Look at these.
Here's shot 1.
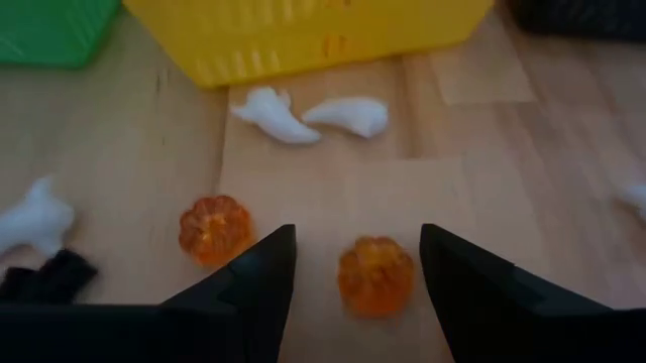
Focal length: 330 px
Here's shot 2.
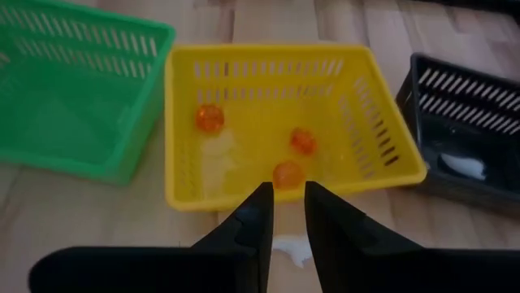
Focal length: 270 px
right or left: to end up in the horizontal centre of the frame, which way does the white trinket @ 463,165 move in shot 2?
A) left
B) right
A
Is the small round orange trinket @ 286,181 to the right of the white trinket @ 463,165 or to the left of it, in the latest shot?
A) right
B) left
B
